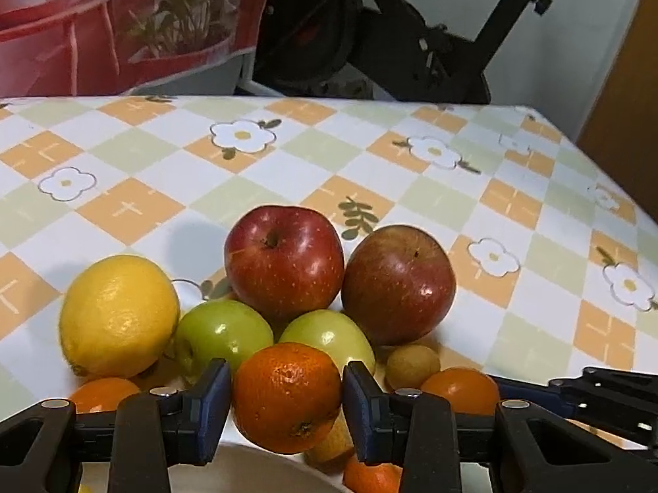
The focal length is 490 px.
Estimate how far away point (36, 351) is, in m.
0.235
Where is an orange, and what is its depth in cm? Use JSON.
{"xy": [288, 387], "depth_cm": 14.5}
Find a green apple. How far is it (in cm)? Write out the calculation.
Location: (229, 331)
Edges: (179, 365), (254, 310)
Span in the image = √((254 - 179)² + (365 - 310)²) = 93 px
Actual span ≈ 4.3 cm
Depth = focal length · actual span / span in the image = 490 · 4.3 / 93 = 22.7 cm
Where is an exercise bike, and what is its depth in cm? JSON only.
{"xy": [317, 27], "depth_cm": 127.5}
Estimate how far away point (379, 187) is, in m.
0.388
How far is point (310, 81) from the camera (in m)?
1.390
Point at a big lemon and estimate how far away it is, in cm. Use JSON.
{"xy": [120, 313], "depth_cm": 20.7}
